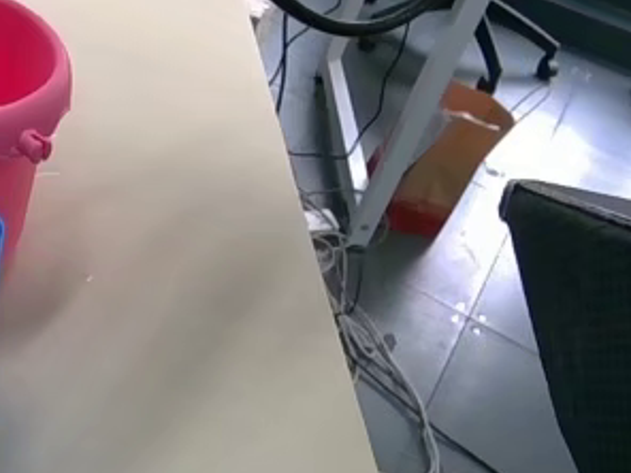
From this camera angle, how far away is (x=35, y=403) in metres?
0.289

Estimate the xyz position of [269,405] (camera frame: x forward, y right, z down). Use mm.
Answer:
(328, -19, 66)

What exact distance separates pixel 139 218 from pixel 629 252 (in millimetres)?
331

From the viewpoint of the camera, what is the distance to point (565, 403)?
0.091 meters

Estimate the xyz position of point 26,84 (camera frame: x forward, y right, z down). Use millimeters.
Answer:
(312, -112, -60)

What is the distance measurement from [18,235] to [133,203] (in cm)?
8.5

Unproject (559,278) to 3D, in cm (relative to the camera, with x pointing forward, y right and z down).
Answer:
(9.4, 2.5, 0.4)

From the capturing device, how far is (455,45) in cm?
127.4

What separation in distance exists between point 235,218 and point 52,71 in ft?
0.466

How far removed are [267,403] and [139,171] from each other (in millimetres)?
153

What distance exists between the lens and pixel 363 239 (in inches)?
58.59

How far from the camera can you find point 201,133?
470 mm

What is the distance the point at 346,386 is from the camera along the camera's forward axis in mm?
350

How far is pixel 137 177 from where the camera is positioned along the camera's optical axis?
0.416 metres

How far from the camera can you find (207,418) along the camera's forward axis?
31.2 cm

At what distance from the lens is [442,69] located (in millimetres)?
1303
